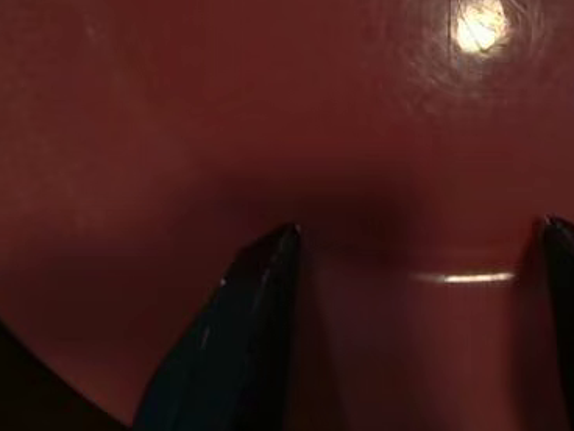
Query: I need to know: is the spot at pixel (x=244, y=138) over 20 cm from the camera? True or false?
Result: false
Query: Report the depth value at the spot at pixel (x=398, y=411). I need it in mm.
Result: I'd say 101 mm.
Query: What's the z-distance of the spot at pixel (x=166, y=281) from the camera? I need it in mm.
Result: Close to 104 mm.
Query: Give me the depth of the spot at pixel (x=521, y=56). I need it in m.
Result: I'd estimate 0.100 m.
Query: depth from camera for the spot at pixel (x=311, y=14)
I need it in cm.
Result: That's 10.1 cm.
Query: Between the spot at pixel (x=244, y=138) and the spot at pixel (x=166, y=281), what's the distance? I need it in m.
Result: About 0.026 m, straight-line.
